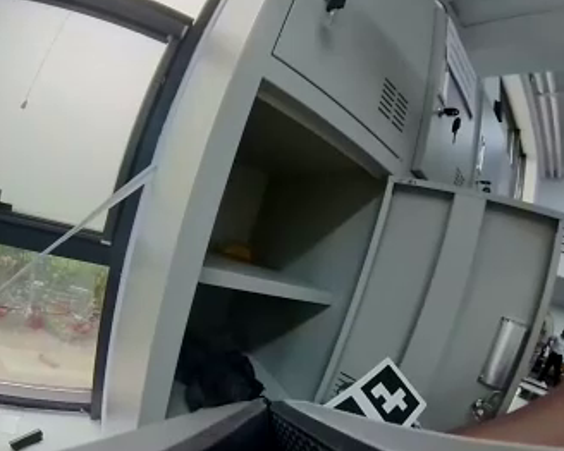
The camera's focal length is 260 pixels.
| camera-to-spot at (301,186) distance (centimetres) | 60 |
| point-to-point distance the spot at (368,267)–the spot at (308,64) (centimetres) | 28 |
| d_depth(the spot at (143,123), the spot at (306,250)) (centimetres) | 28 |
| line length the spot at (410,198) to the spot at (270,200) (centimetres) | 37 |
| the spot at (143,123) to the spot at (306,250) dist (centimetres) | 71 |
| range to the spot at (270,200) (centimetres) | 68 |
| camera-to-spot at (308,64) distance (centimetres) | 29 |
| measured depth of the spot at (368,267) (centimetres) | 38 |
